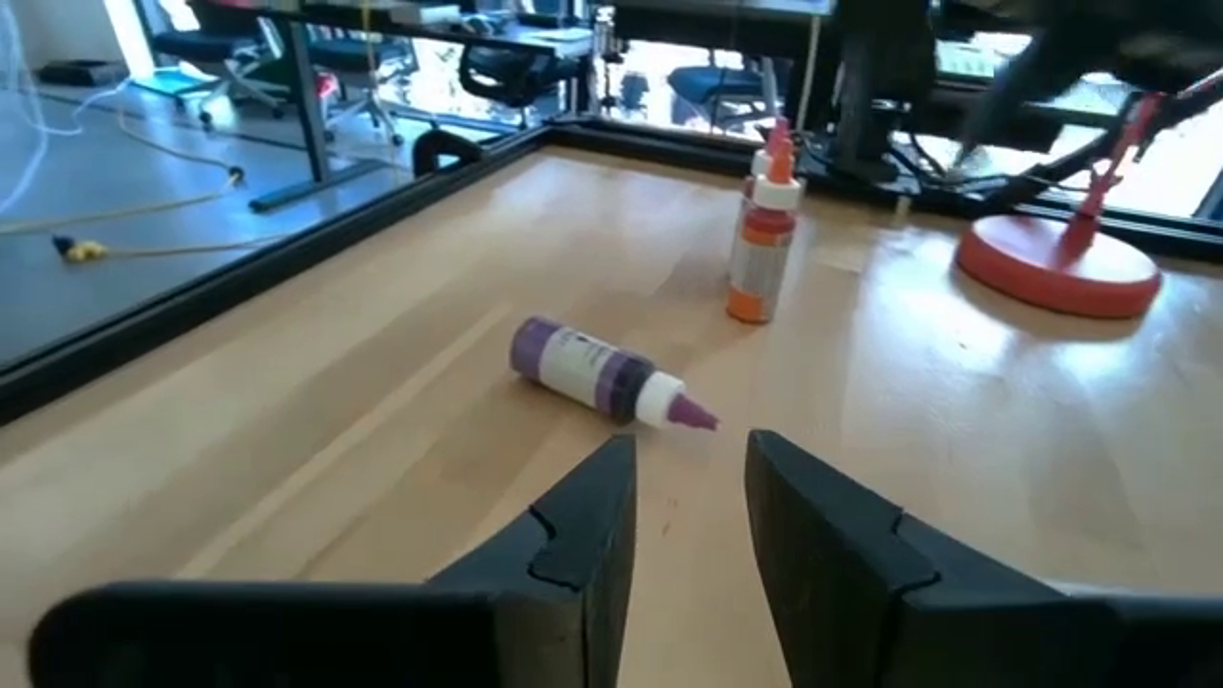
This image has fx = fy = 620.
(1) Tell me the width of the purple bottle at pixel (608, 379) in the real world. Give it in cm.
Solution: 3.4 centimeters.
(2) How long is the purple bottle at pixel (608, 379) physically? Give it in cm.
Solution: 11.8 centimeters.
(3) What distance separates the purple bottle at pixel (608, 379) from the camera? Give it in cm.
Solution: 31.8 centimeters.
